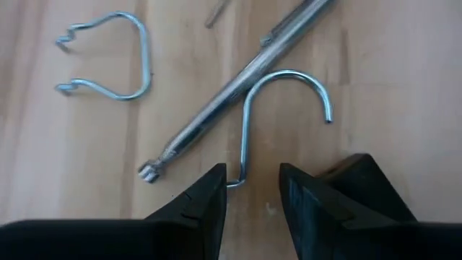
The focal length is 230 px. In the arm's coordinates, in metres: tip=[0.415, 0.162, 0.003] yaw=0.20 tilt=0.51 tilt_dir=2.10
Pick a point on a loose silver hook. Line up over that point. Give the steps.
Loose silver hook: pixel (248, 123)
Spot straight below the gripper: (255, 170)
Error right in the image ~ -0.004 m
Error up in the image ~ 0.022 m
Image right, in the arm's axes = (cos(yaw), sin(yaw)) = (cos(0.20), sin(0.20)) = (0.980, 0.199)
Image up, in the arm's axes = (-sin(yaw), cos(yaw)) = (-0.199, 0.980)
Move = error right * image right + error up * image up = -0.004 * (0.980, 0.199) + 0.022 * (-0.199, 0.980) = (-0.008, 0.021) m
New position = tip + move = (0.415, 0.162) + (-0.008, 0.021) = (0.407, 0.183) m
Length of the move = sqrt((-0.008)**2 + 0.021**2) = 0.022 m
Lined up before moving (within 0.02 m)? 0.022 >= 0.02, so no
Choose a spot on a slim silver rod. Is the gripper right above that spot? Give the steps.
Slim silver rod: pixel (238, 86)
Spot straight below the gripper: (255, 170)
Error right in the image ~ -0.007 m
Error up in the image ~ 0.039 m
Image right, in the arm's axes = (cos(yaw), sin(yaw)) = (cos(0.20), sin(0.20)) = (0.980, 0.199)
Image up, in the arm's axes = (-sin(yaw), cos(yaw)) = (-0.199, 0.980)
Move = error right * image right + error up * image up = -0.007 * (0.980, 0.199) + 0.039 * (-0.199, 0.980) = (-0.015, 0.037) m
New position = tip + move = (0.415, 0.162) + (-0.015, 0.037) = (0.400, 0.199) m
Length of the move = sqrt((-0.015)**2 + 0.037**2) = 0.040 m
Lined up (within 0.02 m)? 0.040 >= 0.02, so no
